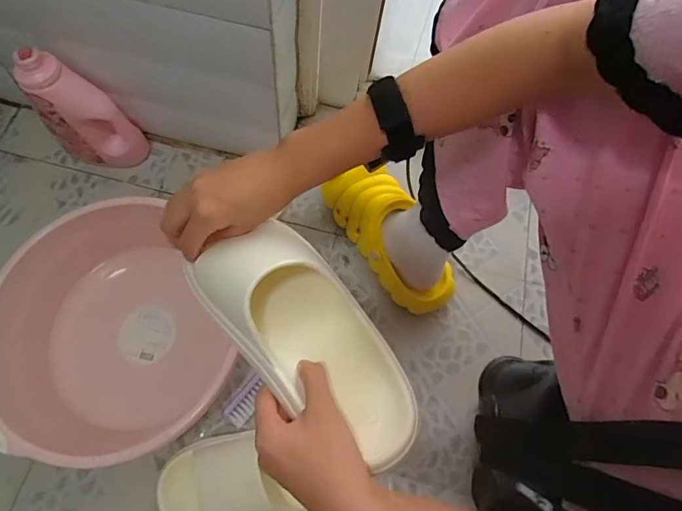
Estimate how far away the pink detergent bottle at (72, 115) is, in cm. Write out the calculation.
Edges: (17, 49), (128, 167)
True size ~ 23.8 cm
Size in pixels = sqrt((128 - 17)**2 + (167 - 49)**2) = 162 px
Focal length ~ 450 px
Depth = focal length * true size / size in pixels = 450 * 23.8 / 162 = 66.1 cm
